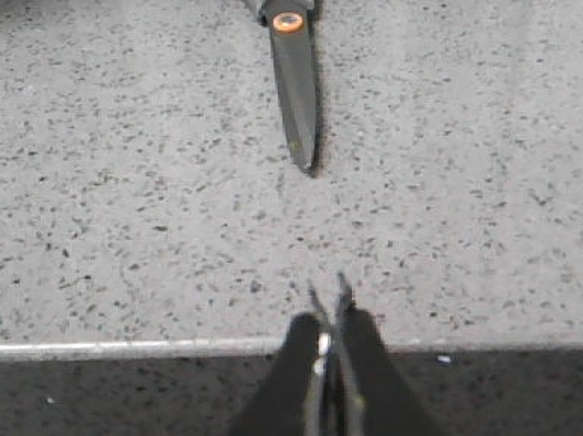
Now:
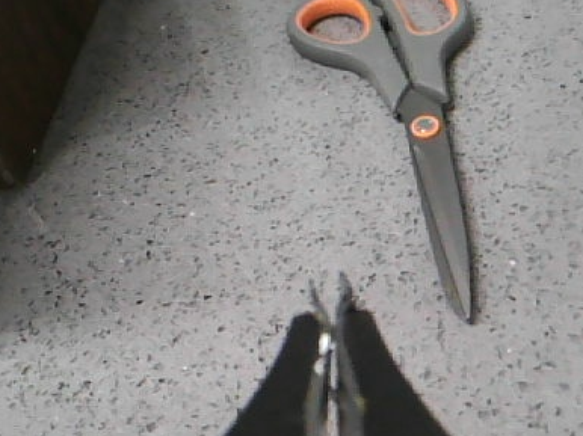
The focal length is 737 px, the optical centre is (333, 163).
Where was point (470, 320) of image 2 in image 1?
[312, 174]
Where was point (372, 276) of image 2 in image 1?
[216, 140]
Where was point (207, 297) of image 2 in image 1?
[32, 154]
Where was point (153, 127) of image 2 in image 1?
[2, 19]
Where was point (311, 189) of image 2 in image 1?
[164, 72]
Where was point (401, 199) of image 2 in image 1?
[256, 84]
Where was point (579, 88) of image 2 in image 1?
[440, 10]
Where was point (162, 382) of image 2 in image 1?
out of view
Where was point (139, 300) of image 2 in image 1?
out of view
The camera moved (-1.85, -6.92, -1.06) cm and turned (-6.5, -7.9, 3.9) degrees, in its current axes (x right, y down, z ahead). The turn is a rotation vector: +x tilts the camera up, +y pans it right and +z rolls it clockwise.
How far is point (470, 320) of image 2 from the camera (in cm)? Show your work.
In image 1: (312, 174)
Lens distortion: small
With the camera's turn undone = (312, 174) rotated by (6.5, 7.9, -3.9) degrees = (412, 88)
Disparity in y = 88 − 320 = -232 px
Pixels from centre = 88 − 163 = -75 px
Depth = (focal length × move down − pixels from centre × move ahead) ÷ disparity = (737 × (-6.92) − (-75) × (-1.06)) ÷ (-232) = (-5100.04 − 79.5) ÷ (-232) = -5179.54 ÷ (-232) = 22.3 cm
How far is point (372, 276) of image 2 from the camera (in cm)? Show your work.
In image 1: (216, 140)
Lens distortion: small
With the camera's turn undone = (216, 140) rotated by (6.5, 7.9, -3.9) degrees = (314, 61)
Disparity in y = 61 − 276 = -215 px
Pixels from centre = 61 − 163 = -102 px
Depth = (focal length × move down − pixels from centre × move ahead) ÷ disparity = (737 × (-6.92) − (-102) × (-1.06)) ÷ (-215) = (-5100.04 − 108.12) ÷ (-215) = -5208.16 ÷ (-215) = 24.2 cm
